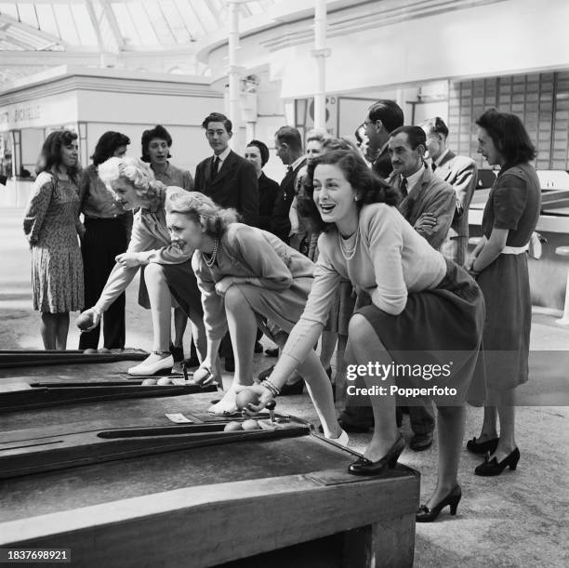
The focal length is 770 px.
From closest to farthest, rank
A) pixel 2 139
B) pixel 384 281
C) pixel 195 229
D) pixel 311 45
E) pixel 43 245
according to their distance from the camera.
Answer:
1. pixel 384 281
2. pixel 195 229
3. pixel 43 245
4. pixel 311 45
5. pixel 2 139

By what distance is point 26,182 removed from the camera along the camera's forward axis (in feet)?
79.5

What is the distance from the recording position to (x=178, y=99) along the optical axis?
21469mm

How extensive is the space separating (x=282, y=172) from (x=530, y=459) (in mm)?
15187

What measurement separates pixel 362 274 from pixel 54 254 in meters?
3.12

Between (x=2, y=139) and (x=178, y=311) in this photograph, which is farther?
(x=2, y=139)

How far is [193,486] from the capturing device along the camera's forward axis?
7.68 feet

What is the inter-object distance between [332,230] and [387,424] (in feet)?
2.33

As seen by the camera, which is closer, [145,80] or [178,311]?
[178,311]

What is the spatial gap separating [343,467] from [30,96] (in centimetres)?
2290

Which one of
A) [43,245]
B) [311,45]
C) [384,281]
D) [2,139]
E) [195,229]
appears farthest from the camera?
[2,139]

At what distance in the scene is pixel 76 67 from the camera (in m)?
19.8

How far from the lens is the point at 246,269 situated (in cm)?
369

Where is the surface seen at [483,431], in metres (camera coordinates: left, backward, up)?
(-0.96, -3.69, -0.71)

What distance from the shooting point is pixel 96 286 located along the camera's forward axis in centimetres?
548

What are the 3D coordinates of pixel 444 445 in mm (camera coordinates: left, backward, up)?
(-594, -2838, -599)

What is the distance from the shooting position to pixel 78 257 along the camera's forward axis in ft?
17.4

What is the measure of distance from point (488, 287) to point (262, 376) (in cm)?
179

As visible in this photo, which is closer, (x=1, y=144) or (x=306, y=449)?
(x=306, y=449)

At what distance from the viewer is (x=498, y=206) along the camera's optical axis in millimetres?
3445

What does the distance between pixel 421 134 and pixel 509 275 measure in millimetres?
820

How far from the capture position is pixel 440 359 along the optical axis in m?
2.70

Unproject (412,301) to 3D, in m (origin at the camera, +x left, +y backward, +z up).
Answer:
(-0.45, -2.67, -0.06)
